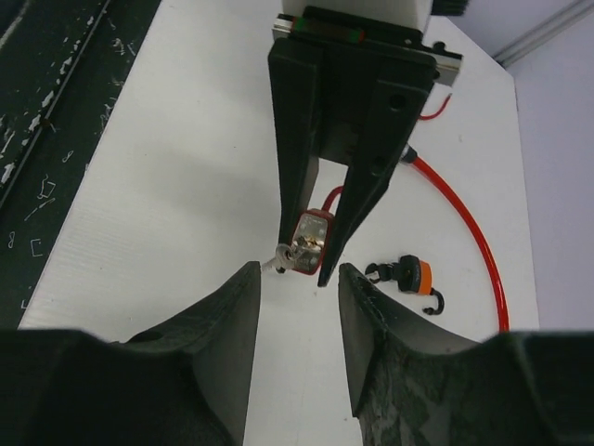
- For the surface at x=139, y=146 and the surface at x=174, y=19, which is farther from the camera?
- The surface at x=174, y=19
- please estimate depth for the surface at x=187, y=40
- 0.376 m
- Depth check: is the surface at x=288, y=354 in front of the surface at x=229, y=341 from the camera's point of view? Reply YES or NO.
- NO
- For this image, determine the depth of the surface at x=552, y=411.
- 0.030 m
- More than 0.2 m between the camera and the surface at x=313, y=427? Reply YES or NO.
- YES
- So how far is the surface at x=313, y=427 from the surface at x=229, y=341?
- 0.309 m
- How much is the distance from the surface at x=139, y=146 to the surface at x=288, y=354?
- 0.235 m
